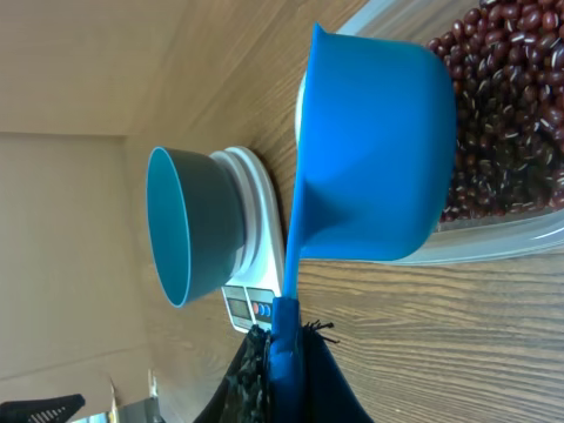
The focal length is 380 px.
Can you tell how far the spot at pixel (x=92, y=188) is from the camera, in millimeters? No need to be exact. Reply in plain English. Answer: Seen from the camera, the spot at pixel (x=92, y=188) lies at a depth of 1093 millimetres.
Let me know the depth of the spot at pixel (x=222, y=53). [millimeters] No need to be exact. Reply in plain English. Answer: The depth at the spot at pixel (x=222, y=53) is 487 millimetres.
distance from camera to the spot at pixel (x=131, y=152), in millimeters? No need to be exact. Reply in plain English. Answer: Seen from the camera, the spot at pixel (x=131, y=152) lies at a depth of 1073 millimetres.
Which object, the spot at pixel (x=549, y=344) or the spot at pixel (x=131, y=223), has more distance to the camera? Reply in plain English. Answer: Of the spot at pixel (x=549, y=344) and the spot at pixel (x=131, y=223), the one with the larger depth is the spot at pixel (x=131, y=223).
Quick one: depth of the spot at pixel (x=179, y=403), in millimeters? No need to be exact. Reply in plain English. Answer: The distance between the lens and the spot at pixel (x=179, y=403) is 868 millimetres.
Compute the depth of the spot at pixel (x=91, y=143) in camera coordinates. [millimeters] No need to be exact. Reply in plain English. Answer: The distance from the camera to the spot at pixel (x=91, y=143) is 1109 millimetres.
